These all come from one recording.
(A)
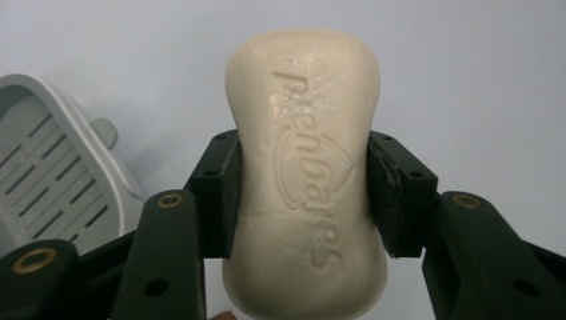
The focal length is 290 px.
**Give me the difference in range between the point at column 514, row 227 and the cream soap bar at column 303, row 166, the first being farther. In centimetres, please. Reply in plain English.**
11.0 centimetres, approximately.

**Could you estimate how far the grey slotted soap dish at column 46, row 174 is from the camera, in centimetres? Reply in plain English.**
The grey slotted soap dish at column 46, row 174 sits about 16.2 centimetres away.

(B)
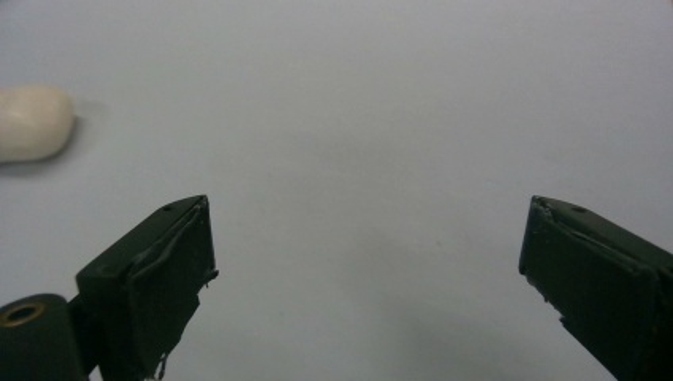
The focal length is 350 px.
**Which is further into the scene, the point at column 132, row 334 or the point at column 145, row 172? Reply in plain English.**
The point at column 145, row 172, it's more distant.

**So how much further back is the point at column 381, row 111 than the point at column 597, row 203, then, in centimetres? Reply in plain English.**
by 4.1 centimetres

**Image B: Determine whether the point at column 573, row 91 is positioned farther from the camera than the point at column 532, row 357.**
yep

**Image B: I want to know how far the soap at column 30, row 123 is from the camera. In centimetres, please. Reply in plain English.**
The depth is 18.2 centimetres.

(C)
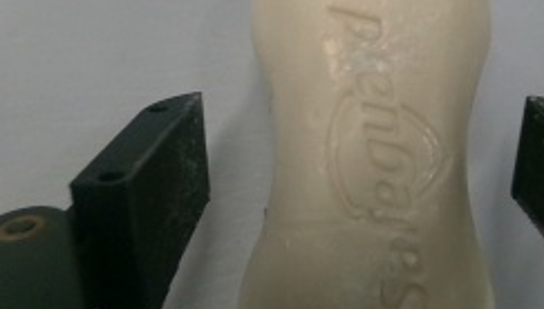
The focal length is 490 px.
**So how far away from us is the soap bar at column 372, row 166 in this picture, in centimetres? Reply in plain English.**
8.6 centimetres, roughly.

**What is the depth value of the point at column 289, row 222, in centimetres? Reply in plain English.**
Estimated at 9.1 centimetres.

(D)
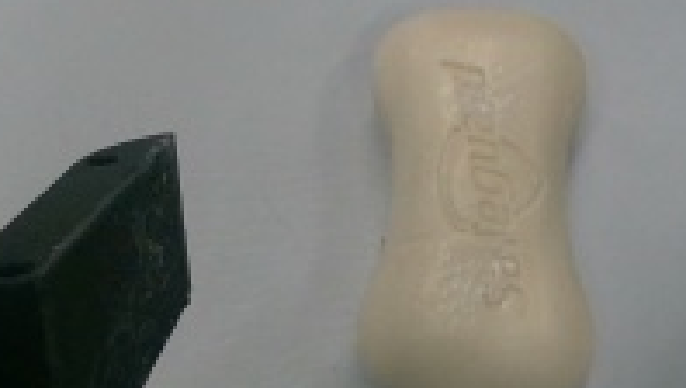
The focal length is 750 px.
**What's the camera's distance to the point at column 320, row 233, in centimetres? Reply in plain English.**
Roughly 19.0 centimetres from the viewpoint.

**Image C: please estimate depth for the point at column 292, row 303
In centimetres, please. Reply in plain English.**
I'd say 8.8 centimetres.

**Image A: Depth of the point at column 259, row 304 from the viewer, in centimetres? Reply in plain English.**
I'd estimate 7.9 centimetres.

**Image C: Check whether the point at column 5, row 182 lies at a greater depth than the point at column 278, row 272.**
yep

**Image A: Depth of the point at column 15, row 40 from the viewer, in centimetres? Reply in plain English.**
21.5 centimetres from the camera.

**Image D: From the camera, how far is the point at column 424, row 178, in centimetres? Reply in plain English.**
16.3 centimetres or so.

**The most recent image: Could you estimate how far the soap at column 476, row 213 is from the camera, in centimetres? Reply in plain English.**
15.7 centimetres, roughly.

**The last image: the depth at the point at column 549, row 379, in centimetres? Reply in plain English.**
Looks like 15.2 centimetres.

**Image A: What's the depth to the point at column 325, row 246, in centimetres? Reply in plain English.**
It's 7.7 centimetres away.

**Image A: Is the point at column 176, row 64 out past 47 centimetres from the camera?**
nope

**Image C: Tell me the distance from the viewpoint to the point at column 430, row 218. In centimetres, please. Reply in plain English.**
About 8.5 centimetres from the camera.

